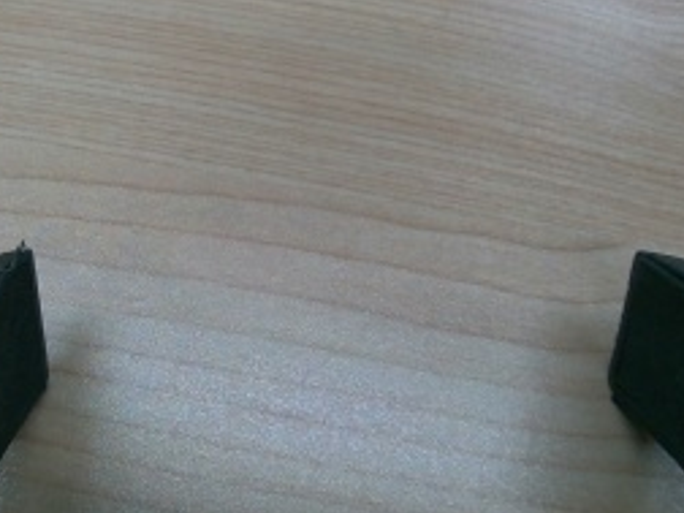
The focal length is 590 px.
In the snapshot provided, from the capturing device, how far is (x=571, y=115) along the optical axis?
0.413 feet

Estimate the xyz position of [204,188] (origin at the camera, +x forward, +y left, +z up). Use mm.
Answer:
(110, 26, 13)

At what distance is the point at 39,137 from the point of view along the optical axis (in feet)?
0.365

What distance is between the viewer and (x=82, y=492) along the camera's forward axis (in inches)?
3.39

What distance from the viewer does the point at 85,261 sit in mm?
101

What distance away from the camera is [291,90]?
12.2 cm

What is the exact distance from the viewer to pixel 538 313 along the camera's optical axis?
10.7 centimetres

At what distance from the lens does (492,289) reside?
10.7cm

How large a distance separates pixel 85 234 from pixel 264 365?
4.1 centimetres

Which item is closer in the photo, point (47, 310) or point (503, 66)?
point (47, 310)

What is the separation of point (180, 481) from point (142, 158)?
0.060 m

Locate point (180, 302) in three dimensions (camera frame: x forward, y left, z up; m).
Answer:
(0.100, 0.028, -0.008)

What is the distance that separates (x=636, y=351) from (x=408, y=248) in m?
0.039

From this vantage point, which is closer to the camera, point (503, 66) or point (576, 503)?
point (576, 503)

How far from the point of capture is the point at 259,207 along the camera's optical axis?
0.359 ft

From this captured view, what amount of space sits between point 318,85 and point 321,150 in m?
0.017

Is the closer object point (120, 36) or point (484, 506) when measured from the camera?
point (484, 506)

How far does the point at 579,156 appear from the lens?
122mm

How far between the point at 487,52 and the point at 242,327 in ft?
0.265

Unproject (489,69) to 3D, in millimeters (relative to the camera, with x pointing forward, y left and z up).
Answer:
(129, -31, 40)

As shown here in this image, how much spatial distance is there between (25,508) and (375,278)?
0.067 m
